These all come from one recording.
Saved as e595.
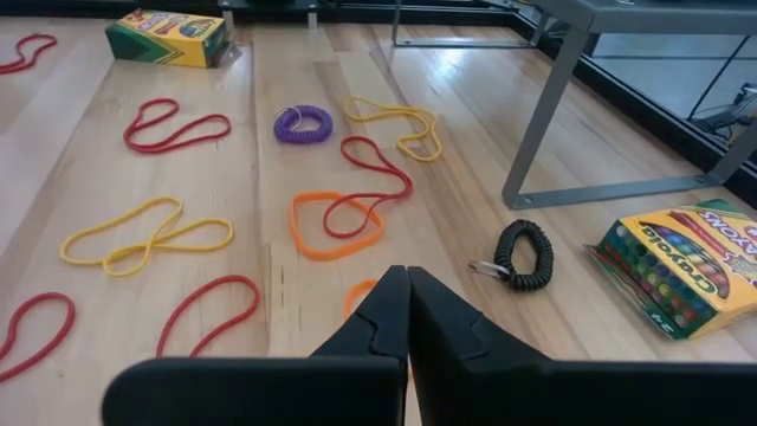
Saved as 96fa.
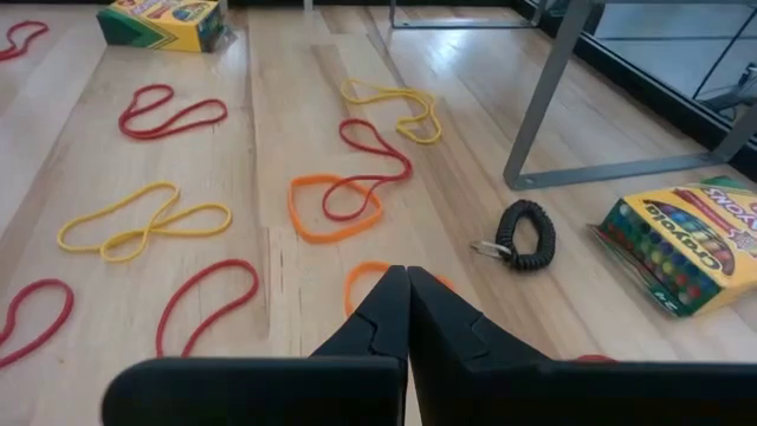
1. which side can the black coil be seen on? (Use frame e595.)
right
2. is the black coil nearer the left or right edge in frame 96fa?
right
